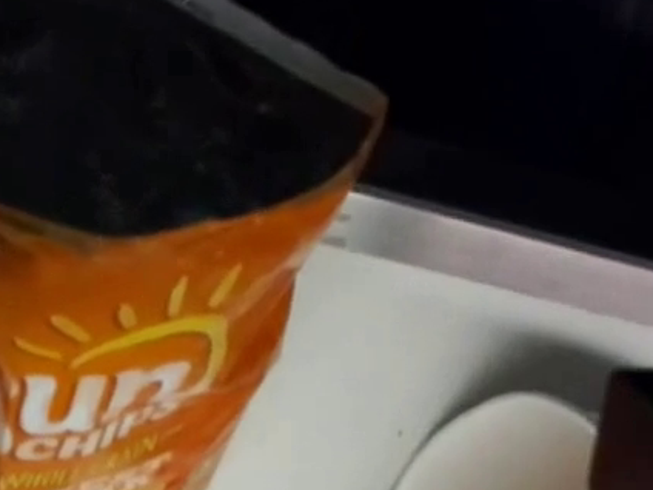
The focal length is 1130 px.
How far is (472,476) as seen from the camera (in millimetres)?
339

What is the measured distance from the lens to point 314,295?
1.041 ft

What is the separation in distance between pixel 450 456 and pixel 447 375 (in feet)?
0.079

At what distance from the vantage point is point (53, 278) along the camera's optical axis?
0.179 metres

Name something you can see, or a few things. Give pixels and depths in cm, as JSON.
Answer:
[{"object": "orange chip bag", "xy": [116, 332], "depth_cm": 19.0}]

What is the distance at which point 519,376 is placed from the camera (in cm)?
35.5

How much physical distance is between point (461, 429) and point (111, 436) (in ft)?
0.522

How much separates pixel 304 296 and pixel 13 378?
0.451 ft

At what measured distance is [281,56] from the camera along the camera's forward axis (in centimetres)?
23.1

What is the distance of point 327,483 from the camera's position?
34.9 cm

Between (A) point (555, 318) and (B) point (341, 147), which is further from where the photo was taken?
(A) point (555, 318)

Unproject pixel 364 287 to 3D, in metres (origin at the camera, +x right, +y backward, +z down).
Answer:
(0.009, -0.322, 0.012)

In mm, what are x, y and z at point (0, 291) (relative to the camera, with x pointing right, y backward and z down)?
(-53, -179, 8)

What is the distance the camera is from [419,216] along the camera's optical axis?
1.041 ft

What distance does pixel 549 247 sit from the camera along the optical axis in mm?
337

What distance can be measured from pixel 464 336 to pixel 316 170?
144mm

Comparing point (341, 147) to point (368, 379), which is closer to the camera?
point (341, 147)
